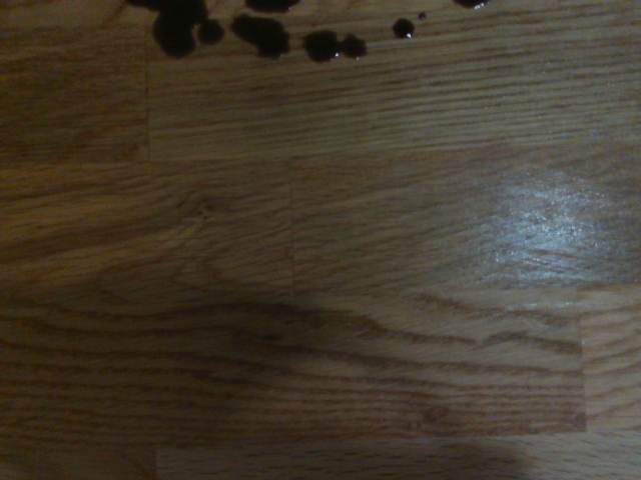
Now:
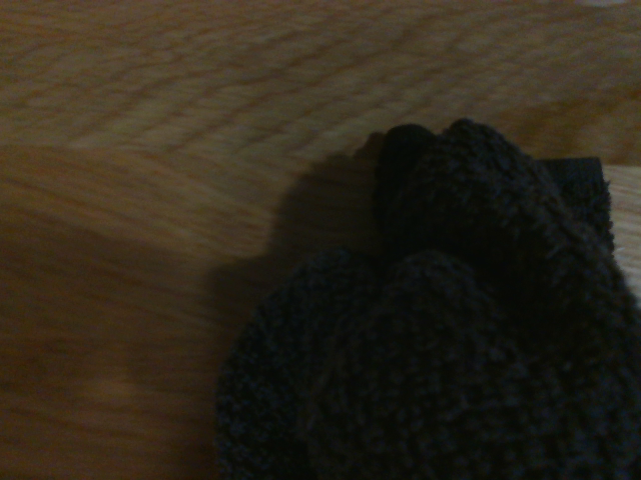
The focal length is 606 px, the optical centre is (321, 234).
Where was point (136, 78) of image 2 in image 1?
out of view
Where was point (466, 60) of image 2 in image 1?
out of view
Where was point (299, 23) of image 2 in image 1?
out of view
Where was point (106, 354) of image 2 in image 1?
out of view
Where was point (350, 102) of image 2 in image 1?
out of view
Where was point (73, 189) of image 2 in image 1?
out of view
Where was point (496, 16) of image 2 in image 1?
out of view
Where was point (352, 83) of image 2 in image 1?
out of view
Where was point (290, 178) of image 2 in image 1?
out of view
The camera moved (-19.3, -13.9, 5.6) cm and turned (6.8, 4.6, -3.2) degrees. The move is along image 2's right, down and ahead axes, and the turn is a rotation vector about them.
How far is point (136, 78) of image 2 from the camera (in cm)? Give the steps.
Same point in image 1: out of view, so can't triangulate
Depth ≈ 17.2 cm
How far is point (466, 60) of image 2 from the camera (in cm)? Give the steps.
Same point in image 1: out of view, so can't triangulate
Depth ≈ 18.1 cm
